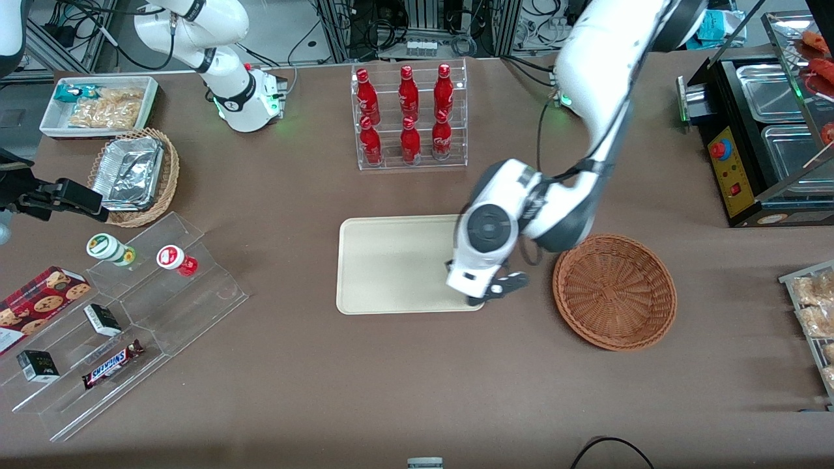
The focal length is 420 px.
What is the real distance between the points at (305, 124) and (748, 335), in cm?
132.2
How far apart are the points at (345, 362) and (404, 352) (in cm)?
14.9
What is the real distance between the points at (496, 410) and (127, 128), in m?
1.311
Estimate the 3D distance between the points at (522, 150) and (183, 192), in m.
1.003
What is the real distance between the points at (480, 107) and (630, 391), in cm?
87.3
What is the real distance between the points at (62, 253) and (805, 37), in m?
2.003
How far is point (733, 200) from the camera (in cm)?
111.8
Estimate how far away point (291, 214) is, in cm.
119.4
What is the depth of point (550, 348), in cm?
102.5
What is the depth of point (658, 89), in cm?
129.1
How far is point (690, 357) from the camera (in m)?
1.002
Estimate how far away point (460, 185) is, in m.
1.201
